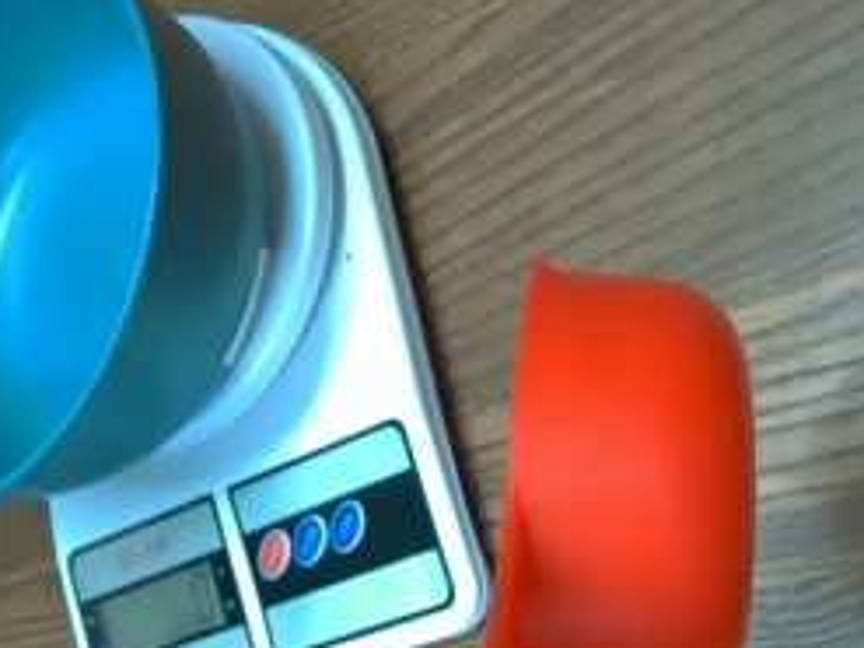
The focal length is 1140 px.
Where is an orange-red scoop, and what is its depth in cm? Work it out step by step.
Pixel: (624, 565)
Endpoints: (509, 493), (753, 520)
Size in pixels = sqrt((753 - 509)^2 + (520 - 493)^2) = 245 px
True size: about 3.0 cm
Depth = focal length * true size / size in pixels = 1140 * 3.0 / 245 = 14.0 cm
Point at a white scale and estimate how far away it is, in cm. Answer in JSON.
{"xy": [267, 555], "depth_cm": 34.4}
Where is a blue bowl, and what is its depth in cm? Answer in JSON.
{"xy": [19, 211], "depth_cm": 38.1}
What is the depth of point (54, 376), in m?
0.374
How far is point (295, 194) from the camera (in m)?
0.332
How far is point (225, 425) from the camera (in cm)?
34.5
